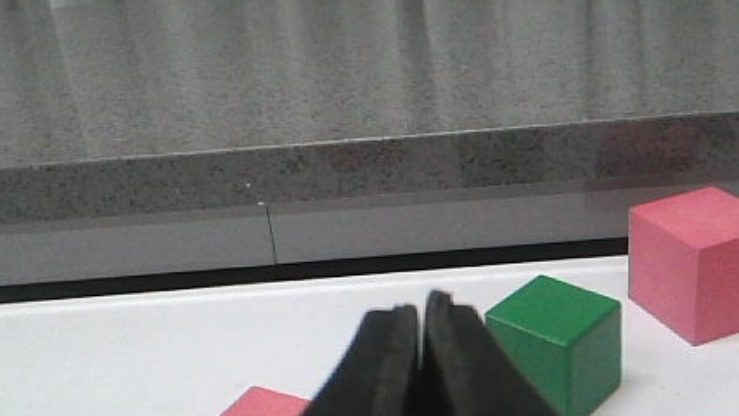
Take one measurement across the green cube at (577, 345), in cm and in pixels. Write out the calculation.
Real size ≈ 6.6 cm
Endpoints: (524, 285), (616, 388)
Apparent size = √((616 − 524)² + (388 − 285)²) = 138 px
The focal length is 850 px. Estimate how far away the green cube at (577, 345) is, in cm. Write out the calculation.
Distance from the camera = focal length × real size / apparent size = 850 × 6.6 / 138 = 40.7 cm
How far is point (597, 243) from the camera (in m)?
0.56
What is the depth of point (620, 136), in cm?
52.1
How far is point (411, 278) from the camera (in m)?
0.55
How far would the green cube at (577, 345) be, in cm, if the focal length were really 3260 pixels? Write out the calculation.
Distance from the camera = focal length × real size / apparent size = 3260 × 6.6 / 138 = 155.9 cm
